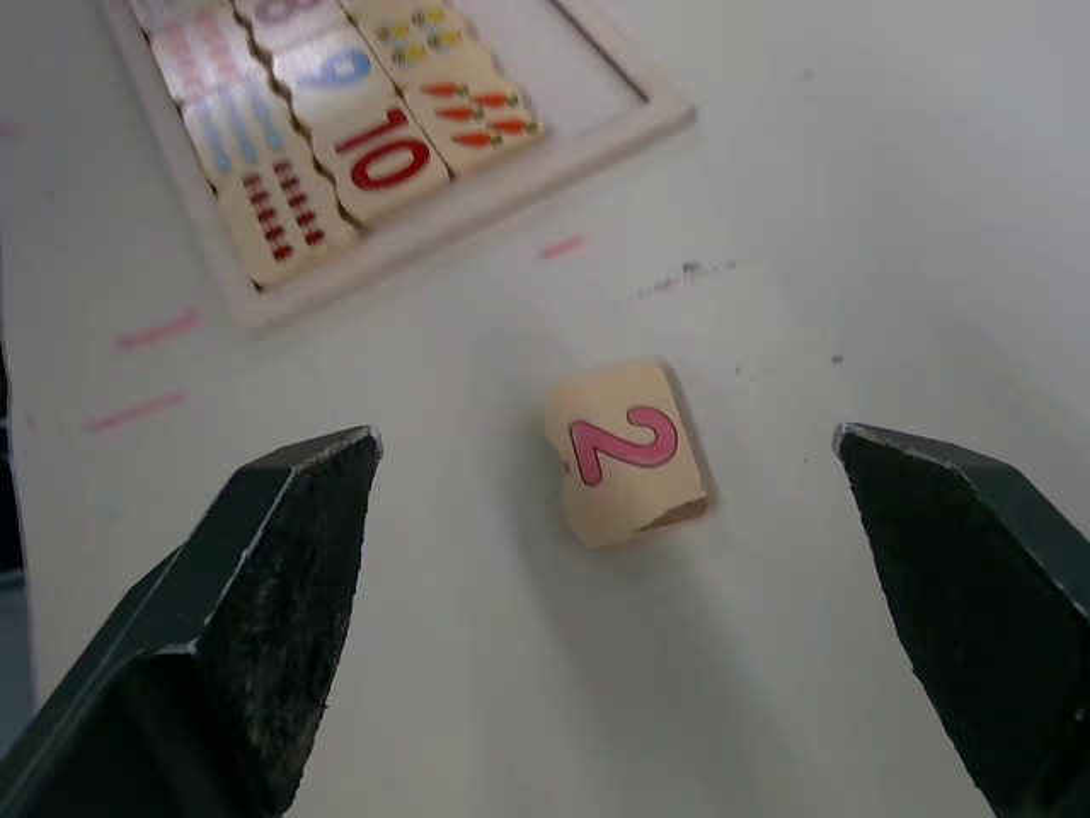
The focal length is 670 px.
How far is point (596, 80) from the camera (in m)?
0.184
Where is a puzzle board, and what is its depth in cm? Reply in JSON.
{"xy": [343, 137], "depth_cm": 17.9}
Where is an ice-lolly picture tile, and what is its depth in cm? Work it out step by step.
Pixel: (331, 75)
Edges: (289, 95), (373, 58)
Span in pixels = √((373 - 289)² + (95 - 58)²) = 92 px
Actual span ≈ 2.6 cm
Distance from the camera = focal length · actual span / span in pixels = 670 · 2.6 / 92 = 18.9 cm
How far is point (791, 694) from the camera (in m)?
0.117
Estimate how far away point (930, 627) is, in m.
0.078
